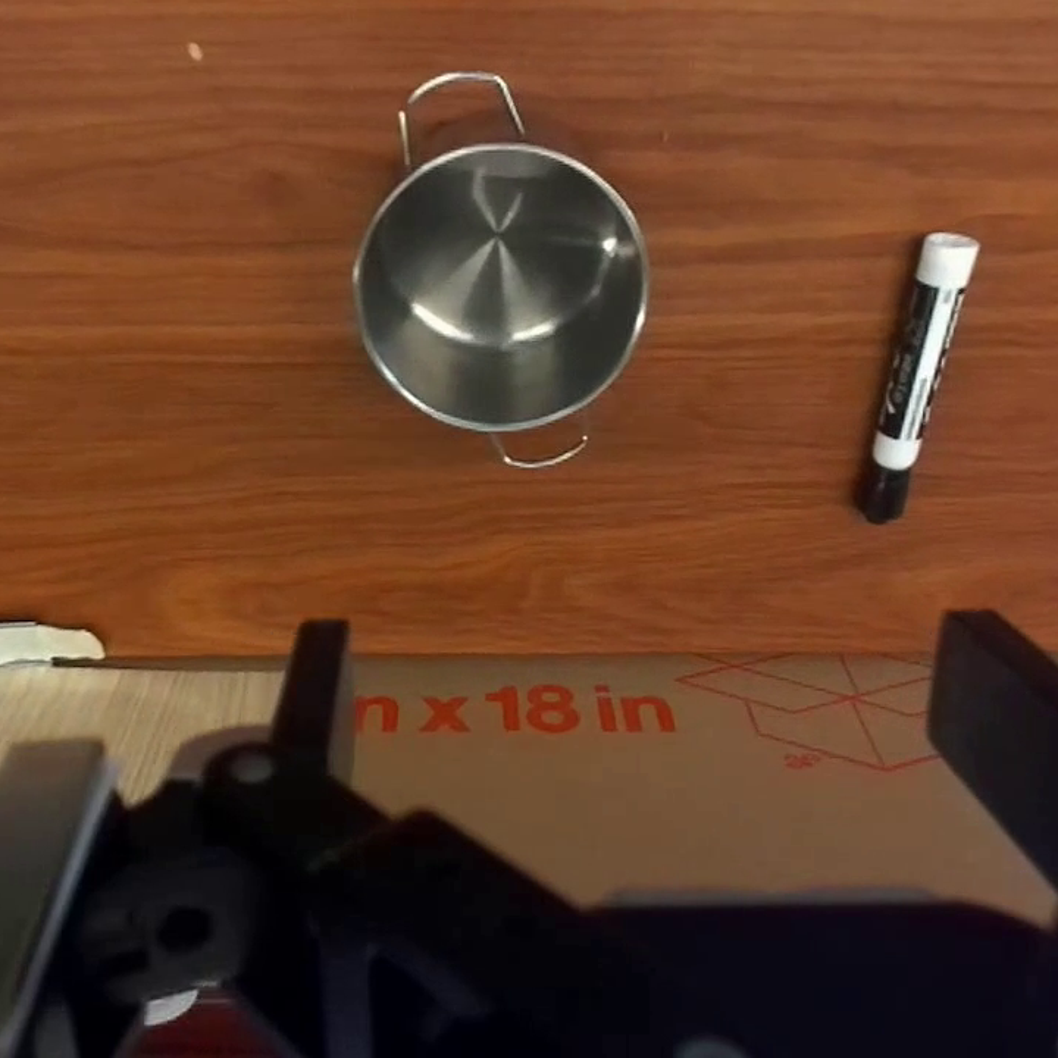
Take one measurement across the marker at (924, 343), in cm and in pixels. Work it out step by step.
Physical span ≈ 12.4 cm
Endpoints: (876, 524), (954, 234)
Span in the image = √((954 - 876)² + (524 - 234)²) = 300 px
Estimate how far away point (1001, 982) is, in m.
0.09
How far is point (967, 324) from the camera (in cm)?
42.7
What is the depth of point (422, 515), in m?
0.47
